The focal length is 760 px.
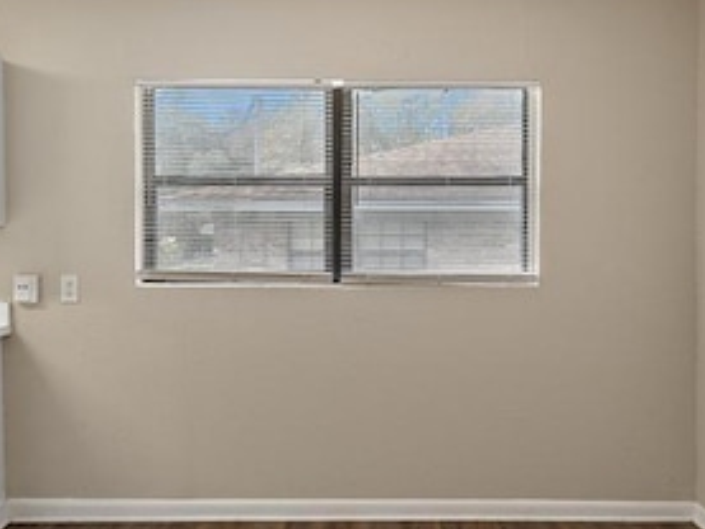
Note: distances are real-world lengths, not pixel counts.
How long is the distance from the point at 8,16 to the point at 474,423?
2.92 metres

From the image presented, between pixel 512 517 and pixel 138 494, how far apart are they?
178 cm

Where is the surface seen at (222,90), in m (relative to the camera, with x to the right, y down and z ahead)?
(-0.62, -0.84, 3.67)

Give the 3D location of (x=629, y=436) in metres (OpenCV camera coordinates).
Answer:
(1.32, 0.82, 3.60)

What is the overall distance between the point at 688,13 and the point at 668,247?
3.61 ft

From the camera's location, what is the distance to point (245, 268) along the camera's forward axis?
368 centimetres

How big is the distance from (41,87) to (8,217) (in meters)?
0.63

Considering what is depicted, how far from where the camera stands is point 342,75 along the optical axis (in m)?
3.62

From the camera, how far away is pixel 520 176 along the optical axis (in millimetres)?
3669

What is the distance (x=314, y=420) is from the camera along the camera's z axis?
361cm

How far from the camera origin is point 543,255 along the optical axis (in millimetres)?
3600

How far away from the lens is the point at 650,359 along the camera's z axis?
3594 millimetres

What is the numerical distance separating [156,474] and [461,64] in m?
2.42

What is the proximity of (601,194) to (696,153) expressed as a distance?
479 millimetres

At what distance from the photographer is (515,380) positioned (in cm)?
361

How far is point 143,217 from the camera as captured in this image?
3669 millimetres

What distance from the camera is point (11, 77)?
362 cm

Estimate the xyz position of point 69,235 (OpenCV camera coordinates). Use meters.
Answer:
(-1.34, -0.14, 3.62)
